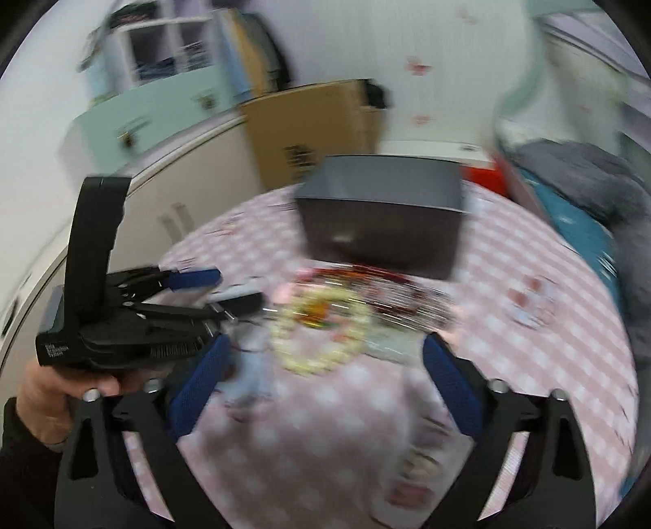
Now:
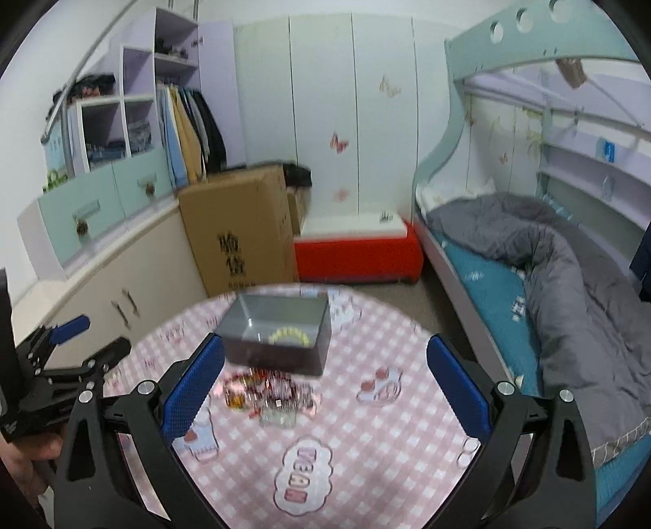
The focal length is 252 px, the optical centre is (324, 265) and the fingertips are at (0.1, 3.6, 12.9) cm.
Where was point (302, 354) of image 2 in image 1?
[433, 235]
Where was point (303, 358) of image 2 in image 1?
[434, 242]
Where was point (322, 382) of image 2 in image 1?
[455, 287]
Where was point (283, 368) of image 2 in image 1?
[394, 264]
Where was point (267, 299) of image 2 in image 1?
[370, 160]
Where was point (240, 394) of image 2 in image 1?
[322, 303]
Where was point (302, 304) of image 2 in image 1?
[427, 165]
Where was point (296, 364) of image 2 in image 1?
[419, 255]
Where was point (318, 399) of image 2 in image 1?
[454, 311]
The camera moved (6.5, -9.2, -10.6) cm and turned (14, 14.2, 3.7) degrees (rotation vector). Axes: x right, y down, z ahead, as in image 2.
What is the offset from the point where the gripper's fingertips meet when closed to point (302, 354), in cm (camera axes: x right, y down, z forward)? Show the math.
In image 1: (433, 235)
Lens distortion: too large to triangulate
Depth ≈ 28.1 cm
Right of the camera ≈ -2.6 cm
Down from the camera ≈ 10.4 cm
Offset = (right, down, depth) - fingertips = (-2.6, 10.4, 28.1) - (0.1, 3.6, 12.9) = (-2.7, 6.8, 15.2) cm
Between the fingers? no
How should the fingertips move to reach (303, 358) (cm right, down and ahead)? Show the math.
In image 1: (434, 242)
Lens distortion: too large to triangulate
Depth ≈ 28.6 cm
Right of the camera ≈ -2.5 cm
Down from the camera ≈ 11.1 cm
Offset = (right, down, depth) - fingertips = (-2.5, 11.1, 28.6) - (0.1, 3.6, 12.9) = (-2.6, 7.5, 15.7) cm
Between the fingers? no
